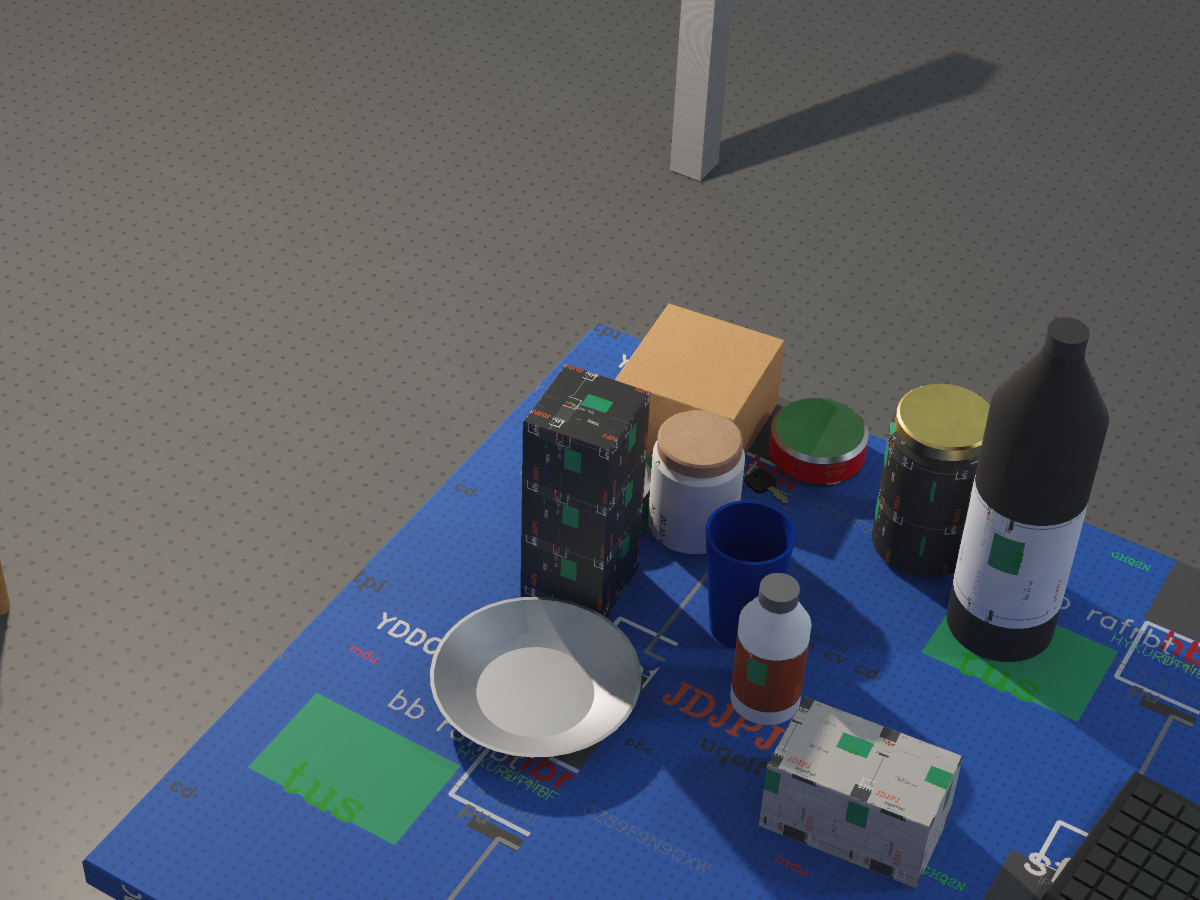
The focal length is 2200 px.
Question: Could you figure out which of the can at column 818, row 442 and the bottle at column 1029, row 500 is farther away? Answer in a sentence.
Answer: In terms of distance to the camera, between the can at column 818, row 442 and the bottle at column 1029, row 500 the larger belongs to the can.

Question: Could you figure out which of the surface at column 1075, row 335 and the surface at column 1198, row 598 is farther away? Answer in a sentence.
Answer: In terms of distance to the camera, between the surface at column 1075, row 335 and the surface at column 1198, row 598 the larger belongs to the surface at column 1198, row 598.

Question: Could you figure out which of the surface at column 1014, row 469 and the surface at column 1189, row 192 is farther away? Answer in a sentence.
Answer: In terms of distance to the camera, between the surface at column 1014, row 469 and the surface at column 1189, row 192 the larger belongs to the surface at column 1189, row 192.

Question: Could you figure out which of the surface at column 795, row 389 and the cup at column 729, row 553 is farther away? Answer in a sentence.
Answer: In terms of distance to the camera, between the surface at column 795, row 389 and the cup at column 729, row 553 the larger belongs to the surface at column 795, row 389.

